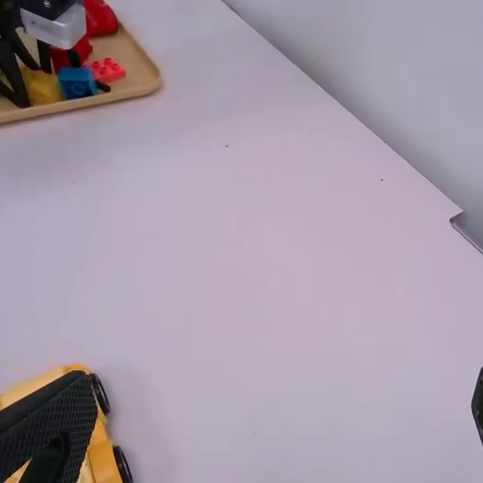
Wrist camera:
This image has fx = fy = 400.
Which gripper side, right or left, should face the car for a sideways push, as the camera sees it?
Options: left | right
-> left
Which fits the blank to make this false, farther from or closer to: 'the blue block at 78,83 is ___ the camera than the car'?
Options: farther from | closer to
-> closer to
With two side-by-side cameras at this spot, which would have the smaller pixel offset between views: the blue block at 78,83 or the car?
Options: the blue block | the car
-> the blue block
